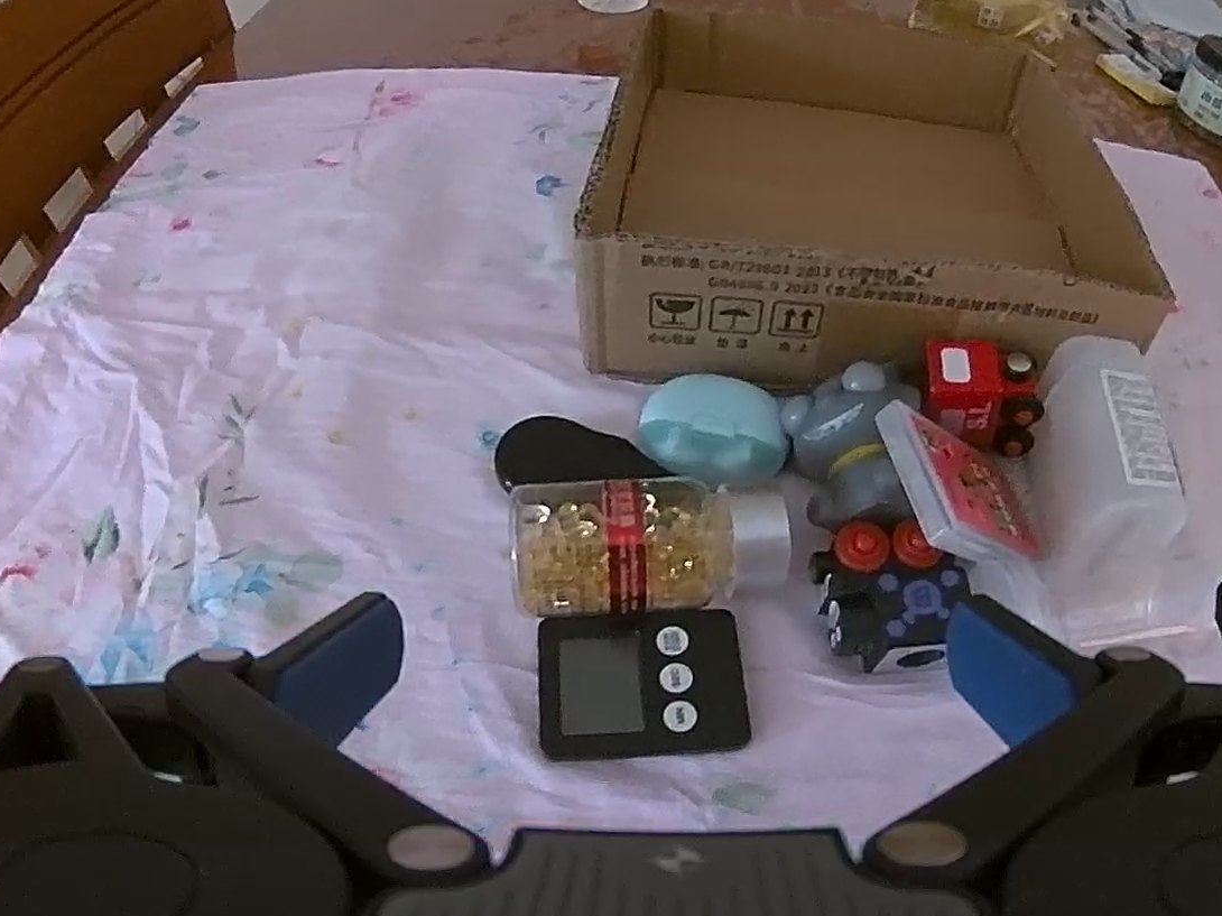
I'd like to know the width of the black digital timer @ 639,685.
Around 2.7 in.
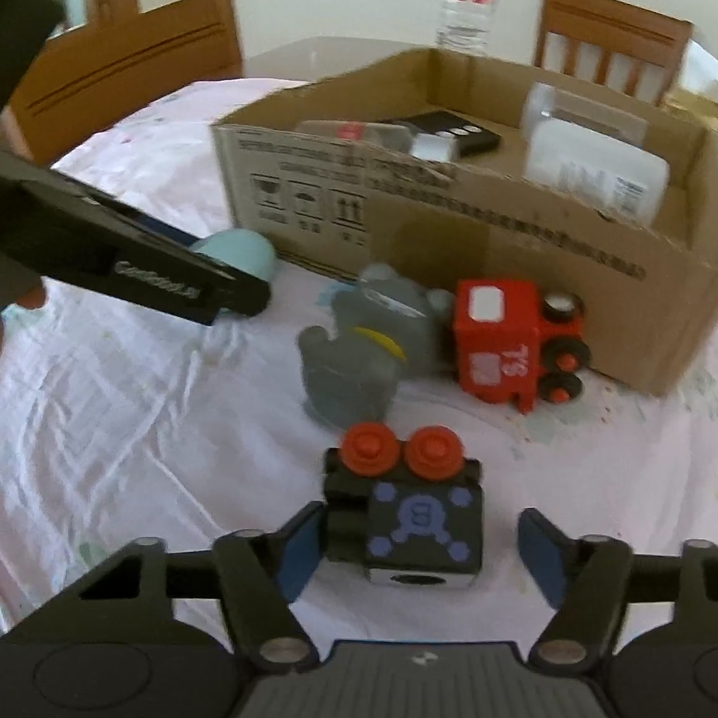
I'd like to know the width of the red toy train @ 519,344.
Around 1.8 in.
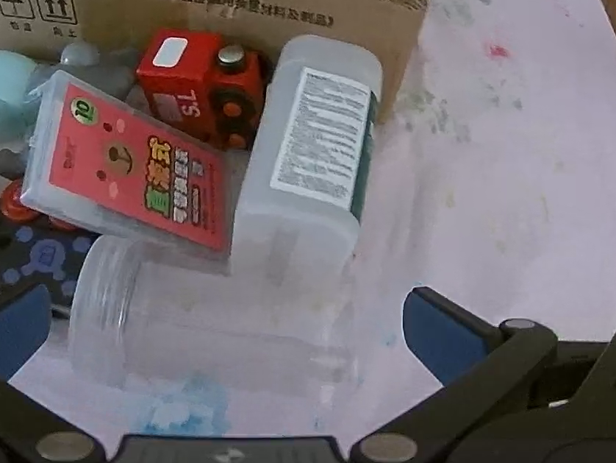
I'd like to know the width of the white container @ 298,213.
Around 1.5 in.
